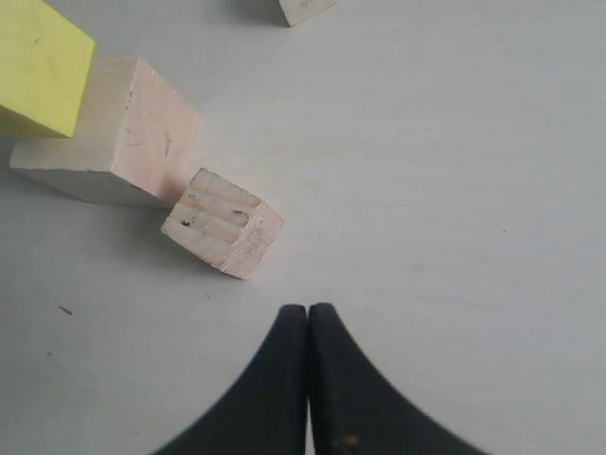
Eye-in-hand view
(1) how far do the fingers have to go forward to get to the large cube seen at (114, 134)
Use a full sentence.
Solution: The approach-axis offset between the TCP and the large cube seen at (114, 134) is 18.5 centimeters.
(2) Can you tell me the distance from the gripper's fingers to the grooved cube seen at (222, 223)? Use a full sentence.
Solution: The distance from the fingertips to the grooved cube seen at (222, 223) is 17.4 centimeters.
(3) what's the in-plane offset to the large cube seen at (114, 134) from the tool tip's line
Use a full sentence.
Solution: To point right at the large cube seen at (114, 134), I need to shift 11.4 centimeters left and 1.7 centimeters up.
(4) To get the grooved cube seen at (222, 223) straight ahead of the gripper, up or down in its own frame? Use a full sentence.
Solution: To aim directly at the grooved cube seen at (222, 223), the end effector must shift, in its own frame, down.
